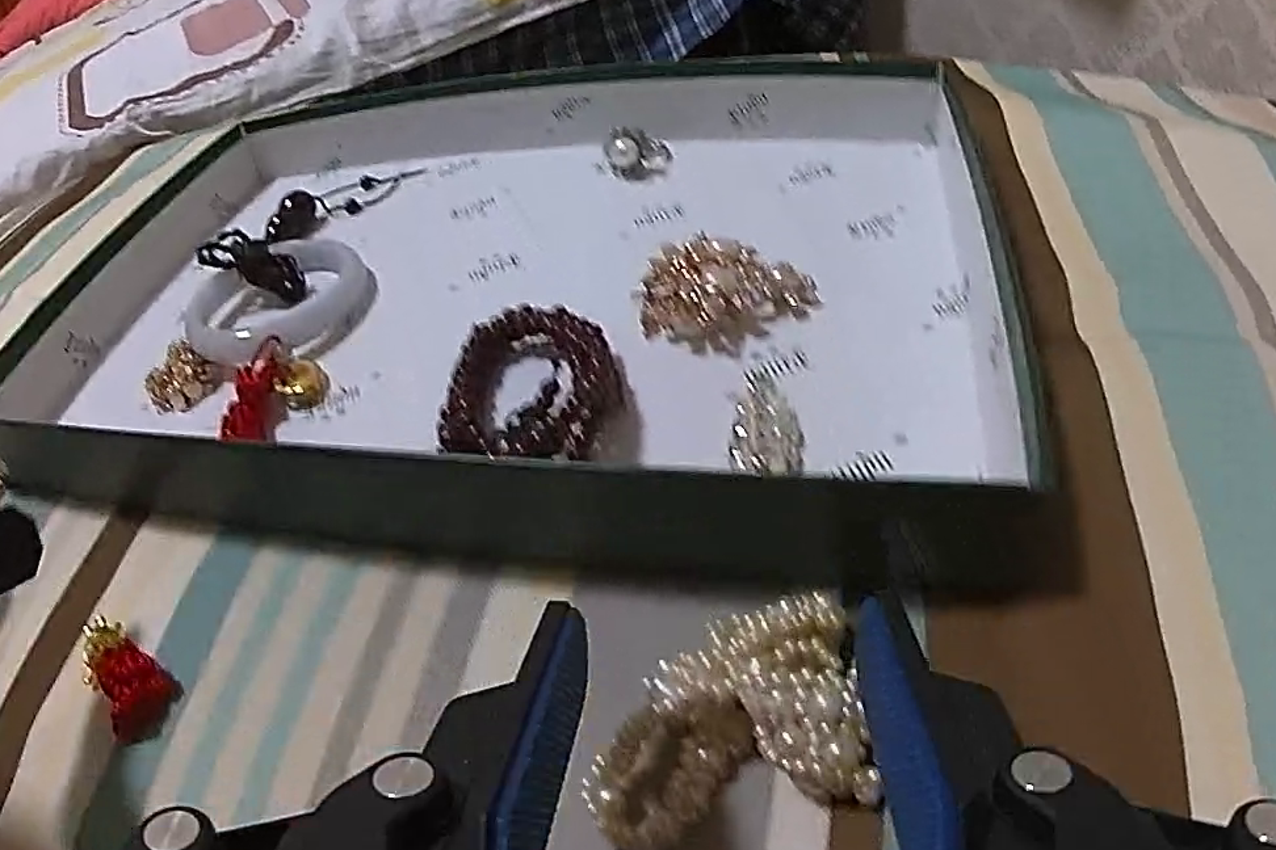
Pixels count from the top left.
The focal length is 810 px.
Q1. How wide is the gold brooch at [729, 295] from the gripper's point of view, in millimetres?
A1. About 47 mm.

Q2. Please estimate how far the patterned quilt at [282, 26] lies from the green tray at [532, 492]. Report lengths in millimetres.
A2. About 708 mm.

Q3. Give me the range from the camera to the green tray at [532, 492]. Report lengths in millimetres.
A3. About 150 mm.

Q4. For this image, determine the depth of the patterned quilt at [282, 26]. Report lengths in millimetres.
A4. About 610 mm.

